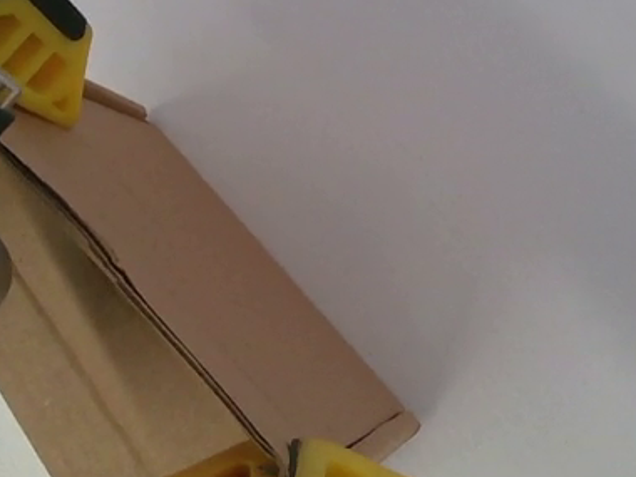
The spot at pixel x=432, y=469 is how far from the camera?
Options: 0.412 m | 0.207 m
0.207 m
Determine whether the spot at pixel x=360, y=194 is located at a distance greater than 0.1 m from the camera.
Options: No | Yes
Yes
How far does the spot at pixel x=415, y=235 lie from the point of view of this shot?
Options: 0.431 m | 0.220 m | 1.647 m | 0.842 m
0.220 m
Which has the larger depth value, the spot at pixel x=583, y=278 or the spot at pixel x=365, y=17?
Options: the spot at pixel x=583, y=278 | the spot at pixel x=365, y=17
the spot at pixel x=365, y=17
